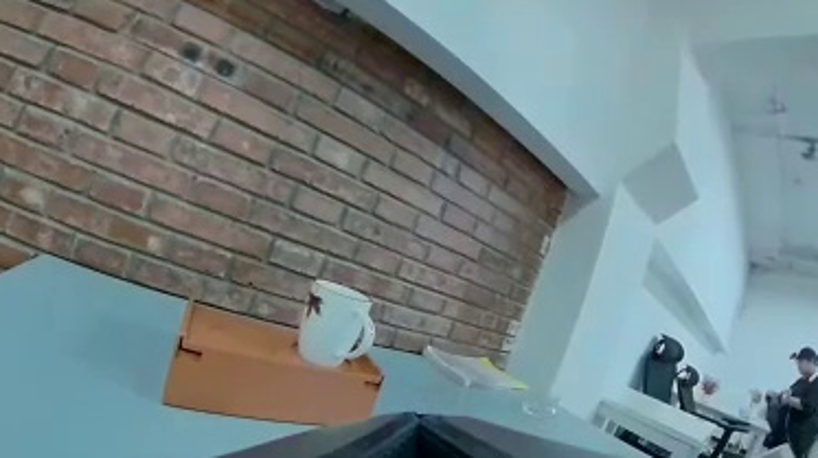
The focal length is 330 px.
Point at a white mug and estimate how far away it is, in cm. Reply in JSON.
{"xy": [336, 323], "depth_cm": 36.2}
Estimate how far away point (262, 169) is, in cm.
59.7
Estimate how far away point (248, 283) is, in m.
0.620
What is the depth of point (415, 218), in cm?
79.4
